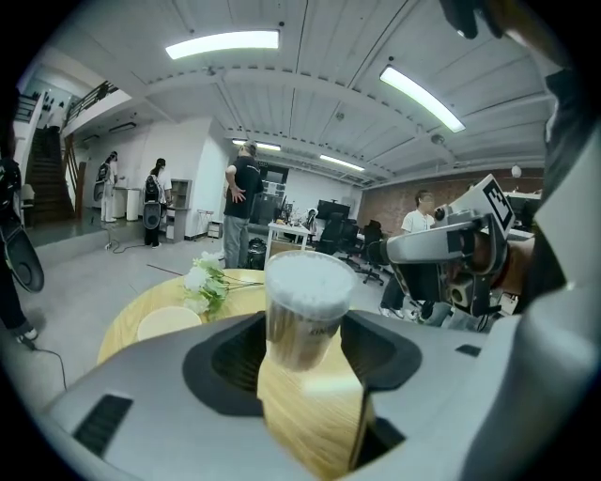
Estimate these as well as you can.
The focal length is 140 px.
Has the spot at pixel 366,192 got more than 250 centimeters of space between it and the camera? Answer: Yes.
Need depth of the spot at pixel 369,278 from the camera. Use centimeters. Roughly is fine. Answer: About 288 centimeters.
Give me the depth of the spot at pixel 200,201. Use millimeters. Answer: Roughly 2734 millimeters.
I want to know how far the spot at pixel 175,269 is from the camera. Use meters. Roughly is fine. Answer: Around 1.49 meters.
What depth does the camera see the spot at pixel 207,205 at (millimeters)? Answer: 3009 millimeters or so.
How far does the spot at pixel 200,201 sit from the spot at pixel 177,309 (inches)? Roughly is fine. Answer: Straight line: 137 inches.
